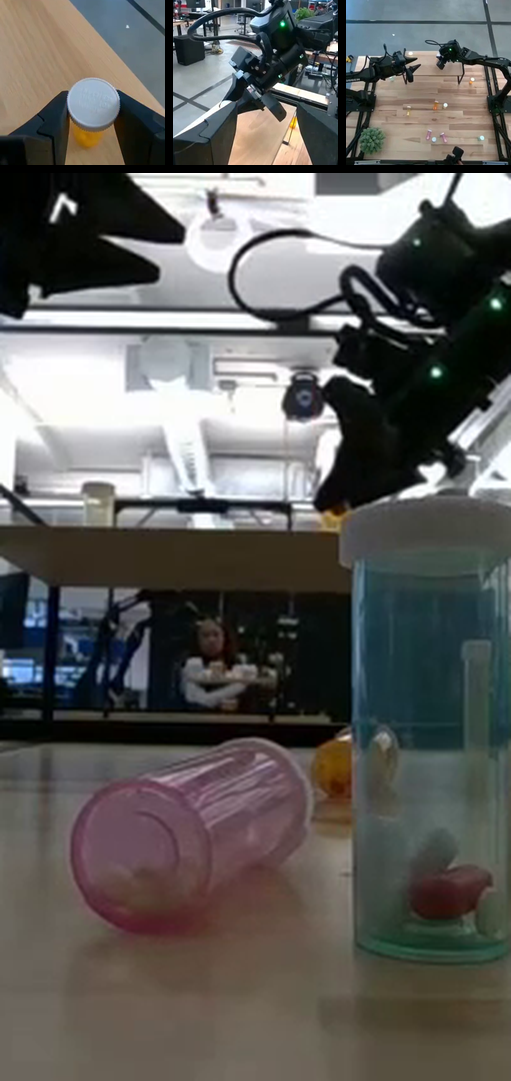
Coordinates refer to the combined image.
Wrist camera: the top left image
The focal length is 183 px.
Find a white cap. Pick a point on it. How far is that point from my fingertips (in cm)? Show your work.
Where the fingertips would meet: at (92, 97), depth ≈ 10.9 cm
White cap: at (92, 106), depth ≈ 8.8 cm
Forward = object depth − fingertip depth = 8.8 − 10.9 = -2.1 cm
Right of the fingertips ≈ -0.2 cm
Down from the fingertips ≈ 0.1 cm
Total distance = √(forward² + right² + down²) = √((-2.1)² + (-0.2)² + 0.1²) = 2.1 cm
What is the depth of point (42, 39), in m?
0.186
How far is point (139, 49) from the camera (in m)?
1.526
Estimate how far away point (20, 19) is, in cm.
19.6
